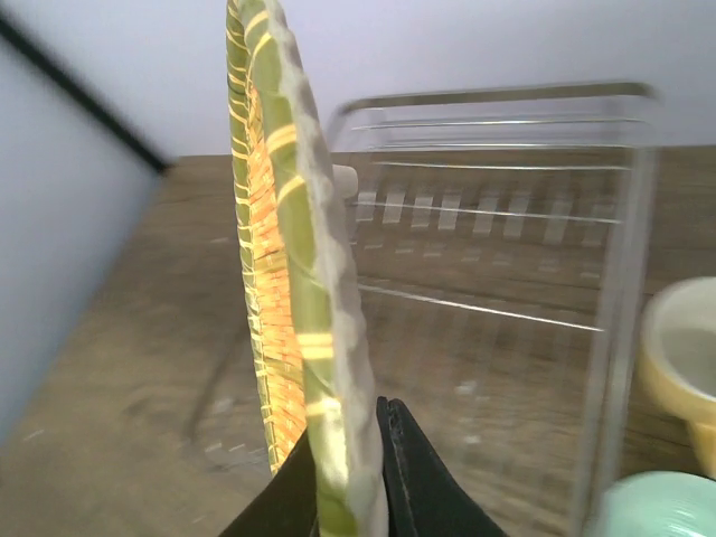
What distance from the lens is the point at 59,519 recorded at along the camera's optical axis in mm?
512

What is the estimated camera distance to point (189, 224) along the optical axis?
693 millimetres

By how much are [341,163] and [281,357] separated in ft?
1.608

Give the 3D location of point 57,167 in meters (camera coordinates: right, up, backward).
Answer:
(-0.478, 0.162, -0.691)

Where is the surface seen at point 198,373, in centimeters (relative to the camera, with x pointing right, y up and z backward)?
(-19.4, -13.0, -53.8)

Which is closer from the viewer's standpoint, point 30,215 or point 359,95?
point 359,95

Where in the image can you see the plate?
(286, 280)

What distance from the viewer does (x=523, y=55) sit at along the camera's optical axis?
39.9 centimetres

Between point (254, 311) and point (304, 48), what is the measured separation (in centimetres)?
39.1

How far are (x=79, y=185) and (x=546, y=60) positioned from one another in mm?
718

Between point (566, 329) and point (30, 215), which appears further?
point (30, 215)

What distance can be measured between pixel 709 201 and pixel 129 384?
686 mm

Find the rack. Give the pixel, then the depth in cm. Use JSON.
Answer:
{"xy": [492, 95], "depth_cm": 42.1}

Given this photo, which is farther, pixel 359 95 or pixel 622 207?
pixel 359 95

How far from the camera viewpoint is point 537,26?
370 mm

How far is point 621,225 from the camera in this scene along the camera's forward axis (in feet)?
1.373

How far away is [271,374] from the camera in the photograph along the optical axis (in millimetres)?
173

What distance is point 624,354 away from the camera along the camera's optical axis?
1.193 feet

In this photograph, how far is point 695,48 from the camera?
0.348m
